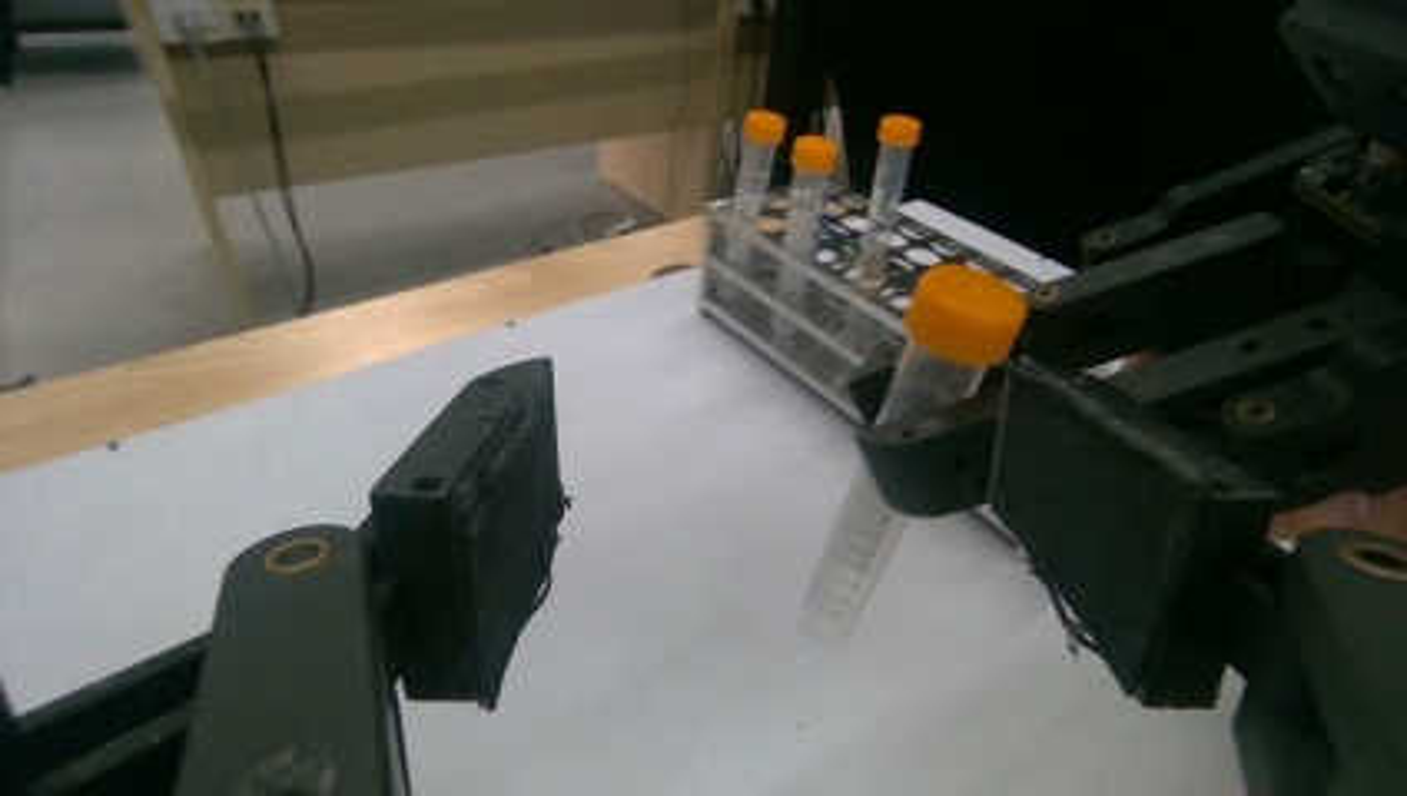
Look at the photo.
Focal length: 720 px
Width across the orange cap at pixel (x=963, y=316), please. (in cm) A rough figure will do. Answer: Approximately 2 cm.
